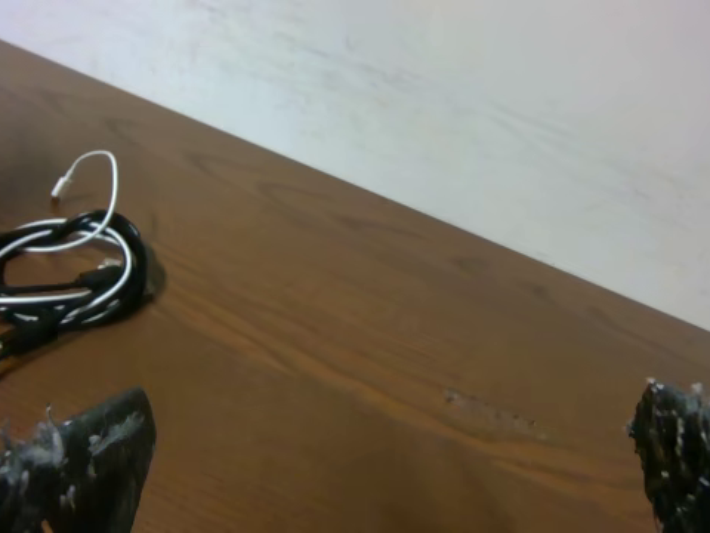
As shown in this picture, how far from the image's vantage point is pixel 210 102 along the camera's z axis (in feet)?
2.08

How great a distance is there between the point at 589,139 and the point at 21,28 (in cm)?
75.1

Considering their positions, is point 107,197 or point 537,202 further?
point 537,202

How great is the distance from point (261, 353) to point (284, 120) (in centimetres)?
36.9

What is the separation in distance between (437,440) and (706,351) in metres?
0.40

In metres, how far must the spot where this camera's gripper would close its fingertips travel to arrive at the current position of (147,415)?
0.05

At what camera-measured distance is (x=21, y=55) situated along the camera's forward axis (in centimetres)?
65.8

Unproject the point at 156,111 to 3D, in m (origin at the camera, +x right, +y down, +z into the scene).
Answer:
(-0.255, -0.200, 0.633)

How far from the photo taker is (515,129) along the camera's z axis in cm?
53.2

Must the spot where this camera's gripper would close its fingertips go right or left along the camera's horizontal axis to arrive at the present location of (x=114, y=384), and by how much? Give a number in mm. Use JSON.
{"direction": "left", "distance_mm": 144}

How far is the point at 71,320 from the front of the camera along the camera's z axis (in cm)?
30.1

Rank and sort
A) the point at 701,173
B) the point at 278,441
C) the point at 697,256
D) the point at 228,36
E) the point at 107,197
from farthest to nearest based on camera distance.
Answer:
the point at 228,36
the point at 697,256
the point at 701,173
the point at 107,197
the point at 278,441

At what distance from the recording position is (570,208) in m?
0.55

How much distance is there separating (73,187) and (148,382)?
0.24 m

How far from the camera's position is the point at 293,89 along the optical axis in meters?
0.59

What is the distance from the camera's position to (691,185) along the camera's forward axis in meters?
0.50

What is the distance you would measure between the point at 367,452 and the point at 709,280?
49.3 cm

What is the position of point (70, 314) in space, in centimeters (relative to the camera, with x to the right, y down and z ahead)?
(-17.2, 2.9, 30.0)

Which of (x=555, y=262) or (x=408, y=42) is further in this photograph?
(x=555, y=262)

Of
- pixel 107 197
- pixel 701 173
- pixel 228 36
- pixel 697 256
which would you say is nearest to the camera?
pixel 107 197

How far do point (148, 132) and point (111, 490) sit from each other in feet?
1.85

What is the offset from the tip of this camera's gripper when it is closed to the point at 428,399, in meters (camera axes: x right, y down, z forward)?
(0.047, 0.060, 0.246)

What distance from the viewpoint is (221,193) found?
0.50 meters

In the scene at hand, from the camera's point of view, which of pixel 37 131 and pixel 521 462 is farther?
pixel 37 131

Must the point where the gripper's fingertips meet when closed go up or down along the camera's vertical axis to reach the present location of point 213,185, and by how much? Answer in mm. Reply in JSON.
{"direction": "up", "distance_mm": 119}

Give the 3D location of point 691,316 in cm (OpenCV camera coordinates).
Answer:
(41.8, 6.2, 56.6)

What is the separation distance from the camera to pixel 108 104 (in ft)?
2.00
